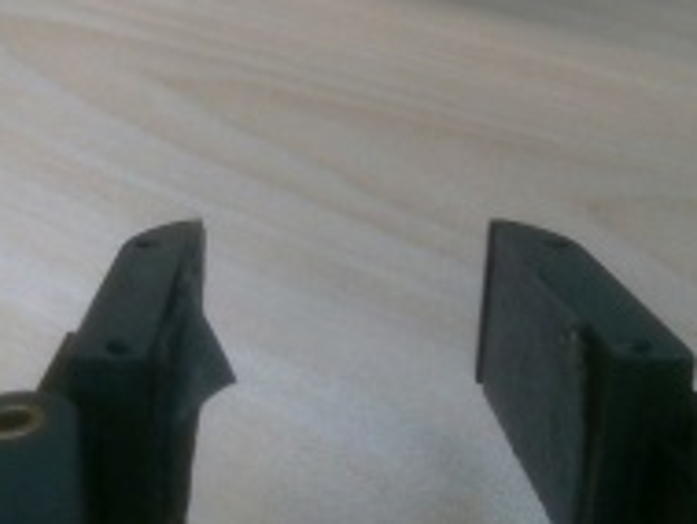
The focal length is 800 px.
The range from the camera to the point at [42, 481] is 6 cm.
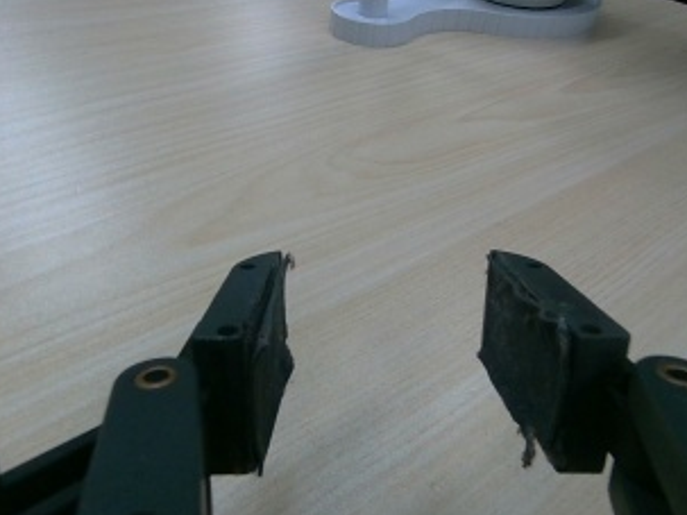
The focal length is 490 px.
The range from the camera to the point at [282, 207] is 20 cm.
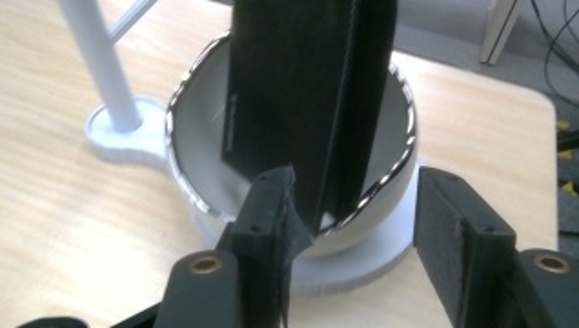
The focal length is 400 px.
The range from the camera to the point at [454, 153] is 31 cm.
